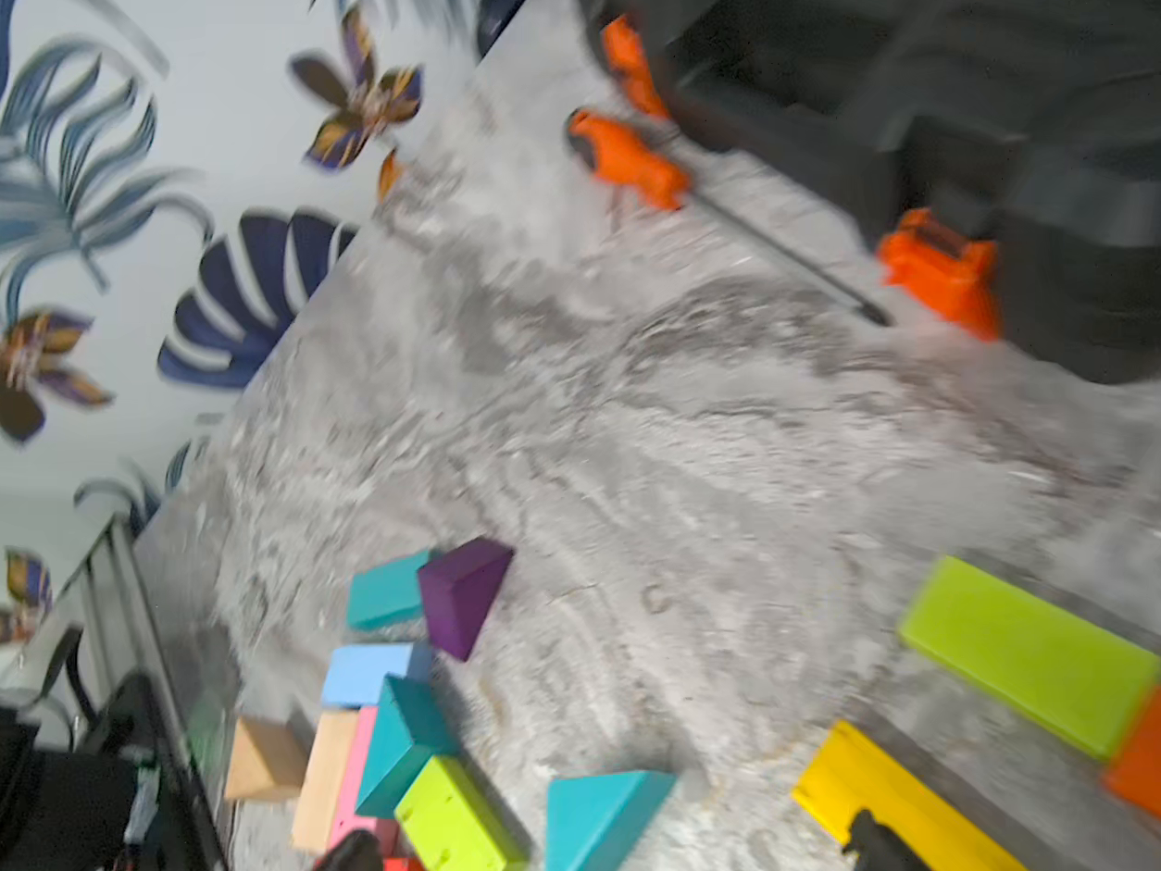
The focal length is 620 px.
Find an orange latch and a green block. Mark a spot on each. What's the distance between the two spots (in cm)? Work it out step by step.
Orange latch: pixel (942, 266), depth ≈ 21.5 cm
Green block: pixel (1035, 655), depth ≈ 18.2 cm
Gap in the image plane ≈ 11.9 cm
Depth gap = 21.5 - 18.2 = 3.3 cm
Straight-line distance = sqrt(gap in the image plane^2 + depth gap^2) = sqrt(11.9^2 + 3.3^2) = 12.3 cm
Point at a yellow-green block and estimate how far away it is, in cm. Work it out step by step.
Position in the image: (474, 860)
Opposite edges: (424, 866), (495, 816)
Size in the image = sqrt((495 - 424)^2 + (866 - 816)^2) = 87 px
Actual size ≈ 3.6 cm
Distance from the camera = focal length * actual size / size in the image = 620 * 3.6 / 87 = 25.7 cm
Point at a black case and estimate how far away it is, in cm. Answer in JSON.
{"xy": [1141, 123], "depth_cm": 15.9}
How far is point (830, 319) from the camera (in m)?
0.28
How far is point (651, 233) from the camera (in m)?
0.36
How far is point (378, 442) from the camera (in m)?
0.41
